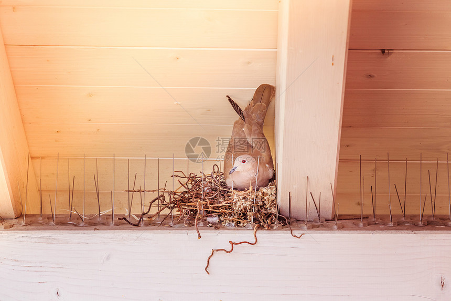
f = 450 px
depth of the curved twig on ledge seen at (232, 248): 0.65 m
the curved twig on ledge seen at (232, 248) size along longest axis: 0.10 m
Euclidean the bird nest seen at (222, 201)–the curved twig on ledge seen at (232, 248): 0.09 m
